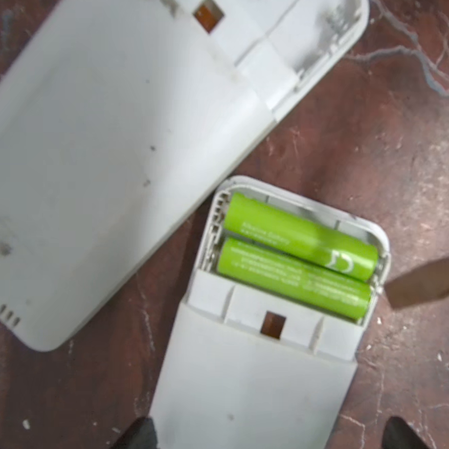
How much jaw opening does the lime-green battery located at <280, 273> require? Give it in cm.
Around 1.0 cm.

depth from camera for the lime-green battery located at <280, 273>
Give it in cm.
Around 9.4 cm.

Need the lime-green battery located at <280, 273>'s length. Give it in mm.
Around 43 mm.

